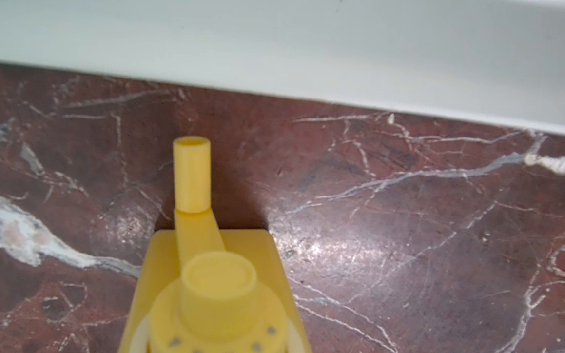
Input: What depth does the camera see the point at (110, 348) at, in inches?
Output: It's 5.2 in away.
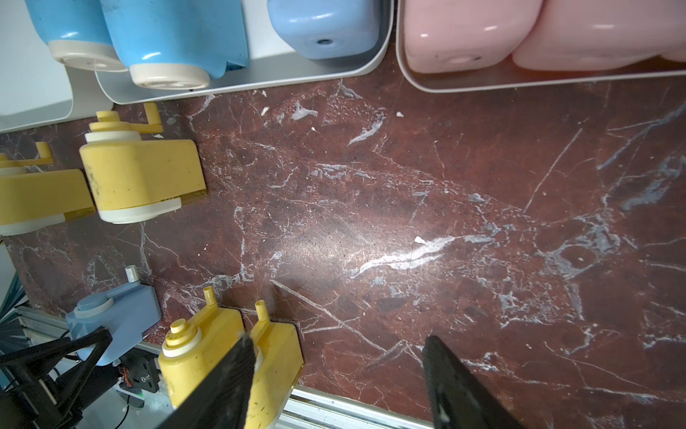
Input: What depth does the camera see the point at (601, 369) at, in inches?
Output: It's 7.7 in away.
